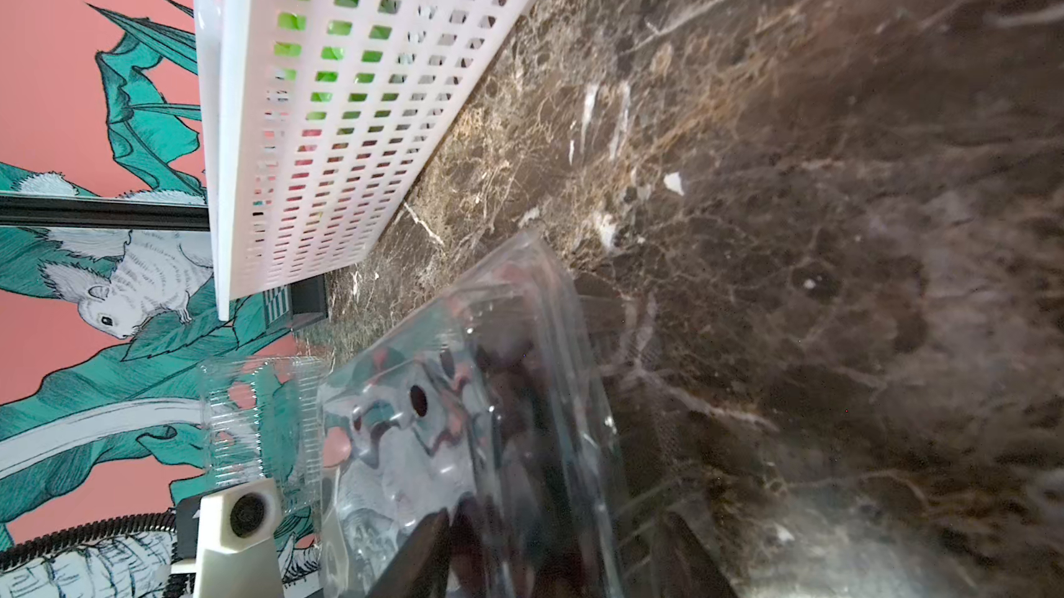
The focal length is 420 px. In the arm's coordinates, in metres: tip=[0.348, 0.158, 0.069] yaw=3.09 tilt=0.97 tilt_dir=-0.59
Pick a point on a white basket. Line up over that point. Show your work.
White basket: at (330, 103)
Where the gripper would land: (690, 464)
Gap right in the picture ≈ -0.110 m
Gap up in the picture ≈ 0.117 m
Picture right, in the arm's axes = (cos(yaw), sin(yaw)) = (cos(3.09), sin(3.09)) = (-0.999, 0.052)
Picture up, in the arm's axes = (-sin(yaw), cos(yaw)) = (-0.052, -0.999)
Move = gap right × picture right + gap up × picture up = -0.110 × (-0.999, 0.052) + 0.117 × (-0.052, -0.999) = (0.104, -0.123) m
New position = tip + move = (0.348, 0.158) + (0.104, -0.123) = (0.452, 0.035) m
Distance to move = √(0.104² + (-0.123)²) = 0.161 m
Lined up already (within 0.02 m)? 0.161 ≥ 0.02, so no
